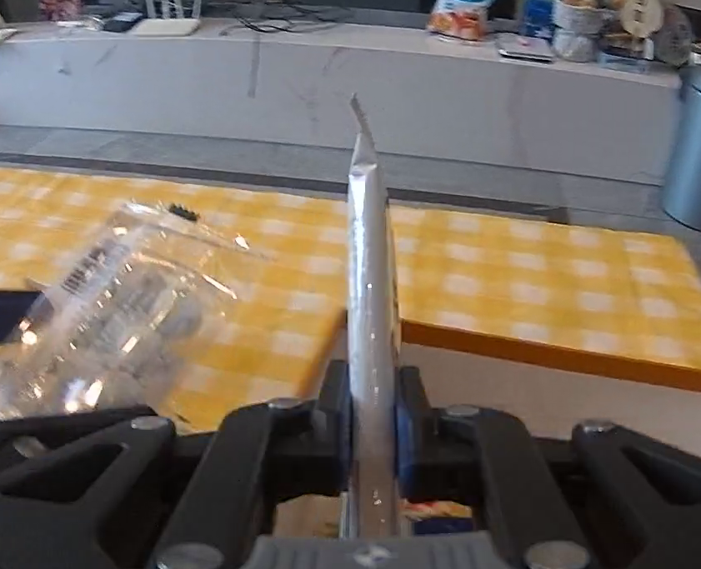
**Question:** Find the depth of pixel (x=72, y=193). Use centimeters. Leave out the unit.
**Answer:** 69.4

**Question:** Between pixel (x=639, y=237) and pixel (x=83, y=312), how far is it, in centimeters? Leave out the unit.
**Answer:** 61.4

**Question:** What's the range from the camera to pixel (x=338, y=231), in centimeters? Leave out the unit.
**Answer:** 64.0

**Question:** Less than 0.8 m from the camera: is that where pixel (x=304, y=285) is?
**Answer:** Yep.

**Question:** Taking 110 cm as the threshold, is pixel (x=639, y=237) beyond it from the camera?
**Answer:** Nope.

